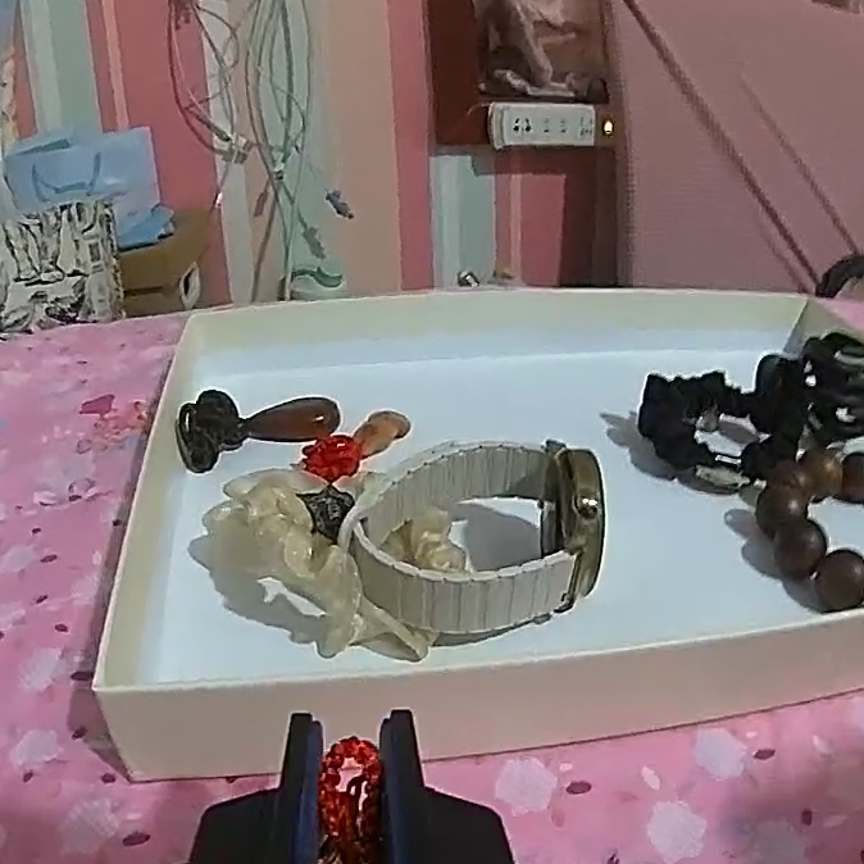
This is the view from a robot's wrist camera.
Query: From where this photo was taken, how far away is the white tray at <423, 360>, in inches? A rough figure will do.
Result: 15 inches
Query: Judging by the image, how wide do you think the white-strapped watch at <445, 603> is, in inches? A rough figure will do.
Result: 3 inches
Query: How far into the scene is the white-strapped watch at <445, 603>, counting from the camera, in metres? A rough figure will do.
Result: 0.20 metres
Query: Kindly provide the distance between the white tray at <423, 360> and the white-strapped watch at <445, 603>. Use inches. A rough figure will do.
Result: 8 inches
